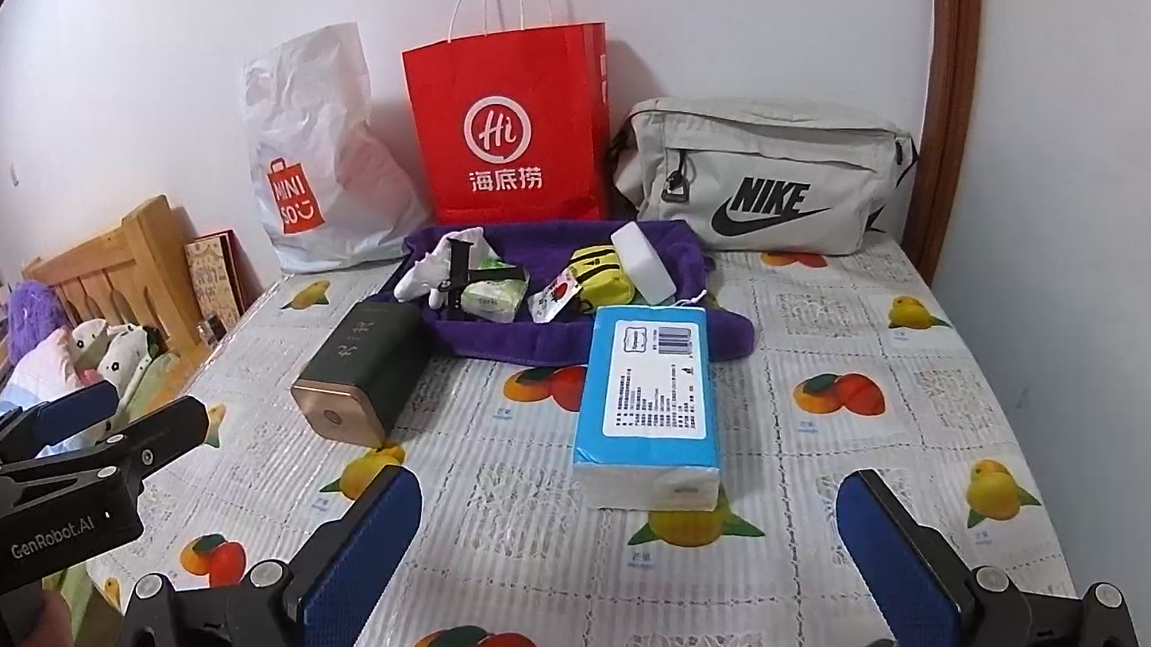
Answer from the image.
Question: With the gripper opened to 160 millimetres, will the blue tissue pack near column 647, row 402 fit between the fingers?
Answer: yes

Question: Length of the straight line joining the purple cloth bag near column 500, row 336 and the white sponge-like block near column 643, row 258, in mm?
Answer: roughly 147 millimetres

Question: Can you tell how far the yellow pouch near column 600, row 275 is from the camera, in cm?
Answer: roughly 47.9 centimetres

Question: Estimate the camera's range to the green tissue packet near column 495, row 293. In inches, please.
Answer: roughly 18.6 inches

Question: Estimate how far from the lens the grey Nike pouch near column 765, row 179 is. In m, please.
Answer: roughly 0.536 metres

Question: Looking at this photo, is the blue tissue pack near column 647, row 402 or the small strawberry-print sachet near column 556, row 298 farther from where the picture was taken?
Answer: the small strawberry-print sachet

